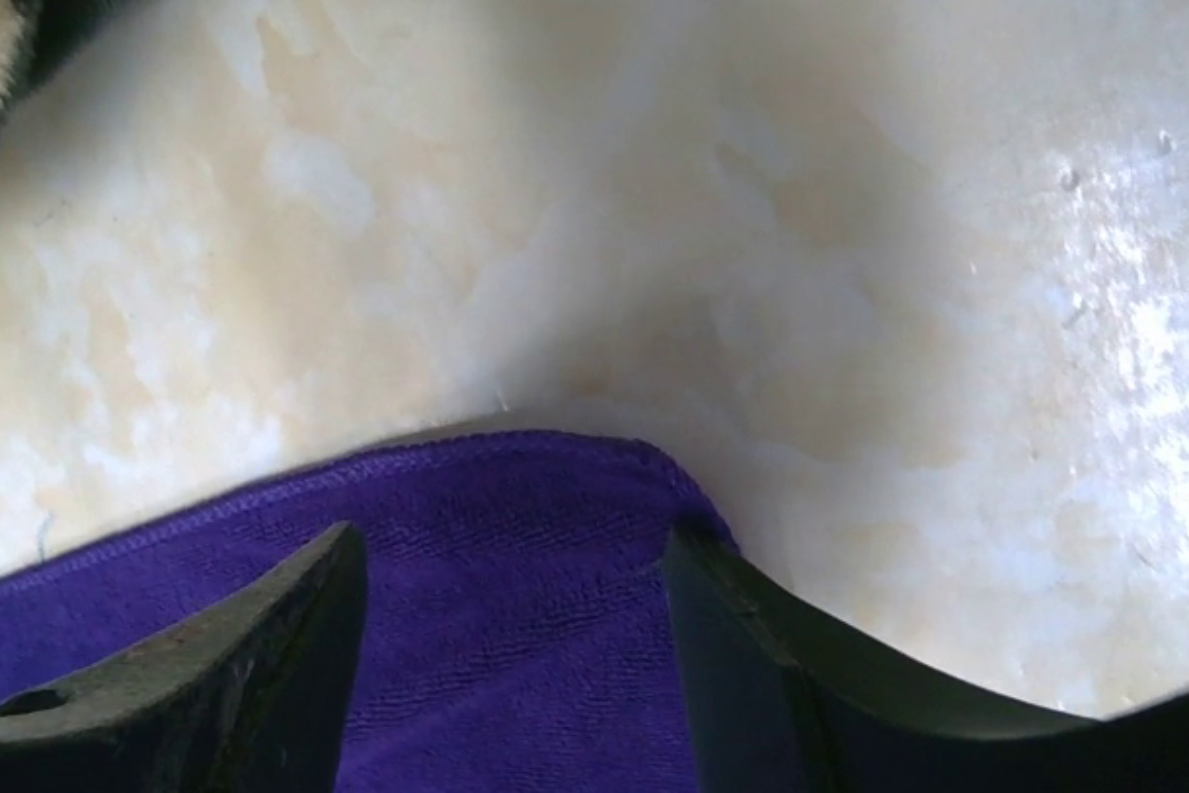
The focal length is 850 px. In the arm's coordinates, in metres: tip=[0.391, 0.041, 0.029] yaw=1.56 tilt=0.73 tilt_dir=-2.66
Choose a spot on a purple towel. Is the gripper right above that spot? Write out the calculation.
Purple towel: at (517, 755)
Going straight down, the gripper lands at: (549, 517)
Offset right in the image: about -0.007 m
Offset up in the image: about -0.055 m
Image right, in the arm's axes = (cos(yaw), sin(yaw)) = (cos(1.56), sin(1.56)) = (0.011, 1.000)
Image up, in the arm's axes = (-sin(yaw), cos(yaw)) = (-1.000, 0.011)
Move = offset right * image right + offset up * image up = -0.007 * (0.011, 1.000) + (-0.055) * (-1.000, 0.011) = (0.055, -0.008) m
Goal = tip + move = (0.391, 0.041) + (0.055, -0.008) = (0.446, 0.033) m
Distance to move = sqrt(0.055^2 + (-0.008)^2) = 0.056 m
Lined up (within 0.02 m)? 0.056 >= 0.02, so no
